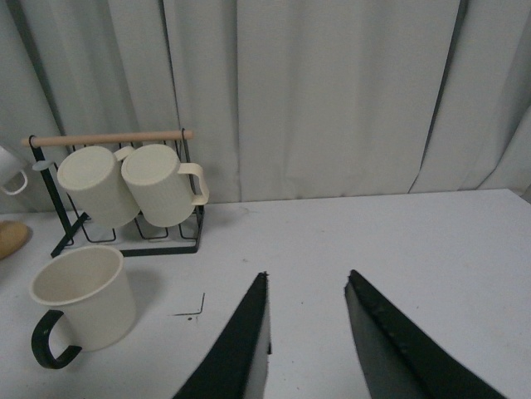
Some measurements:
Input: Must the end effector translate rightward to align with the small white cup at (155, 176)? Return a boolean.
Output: false
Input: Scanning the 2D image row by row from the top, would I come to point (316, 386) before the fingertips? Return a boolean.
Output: false
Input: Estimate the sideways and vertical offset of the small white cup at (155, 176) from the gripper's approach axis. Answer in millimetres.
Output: 149 millimetres to the left; 111 millimetres down
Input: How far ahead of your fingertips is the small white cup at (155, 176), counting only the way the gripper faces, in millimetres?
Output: 304 millimetres
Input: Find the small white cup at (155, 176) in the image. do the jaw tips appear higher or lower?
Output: lower
